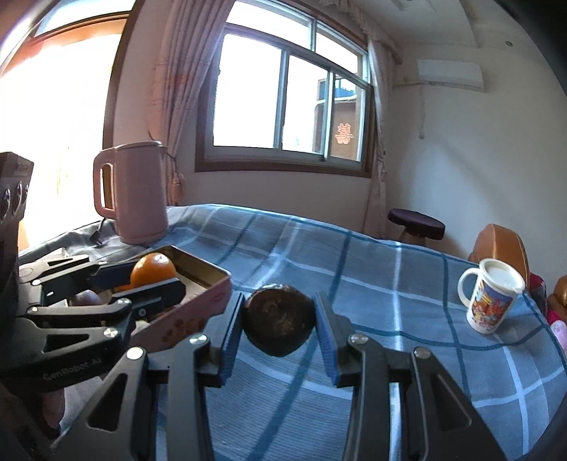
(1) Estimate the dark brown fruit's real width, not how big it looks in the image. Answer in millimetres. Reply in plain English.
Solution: I'd estimate 38 millimeters.
